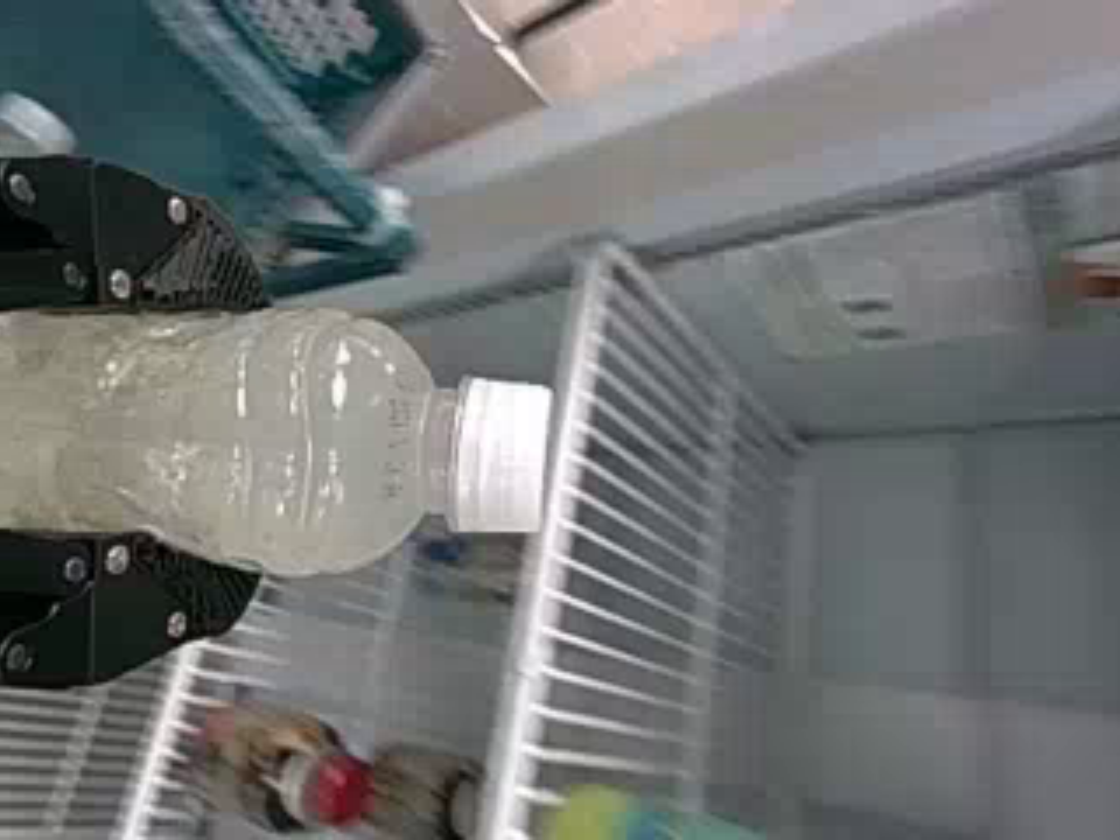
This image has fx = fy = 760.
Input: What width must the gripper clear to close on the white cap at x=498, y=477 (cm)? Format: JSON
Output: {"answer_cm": 1.7}
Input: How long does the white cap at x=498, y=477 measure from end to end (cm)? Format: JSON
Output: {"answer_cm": 2.9}
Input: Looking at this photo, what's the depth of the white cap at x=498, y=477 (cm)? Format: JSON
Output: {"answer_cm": 14.5}
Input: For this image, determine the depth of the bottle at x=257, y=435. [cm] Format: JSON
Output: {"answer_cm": 13.2}
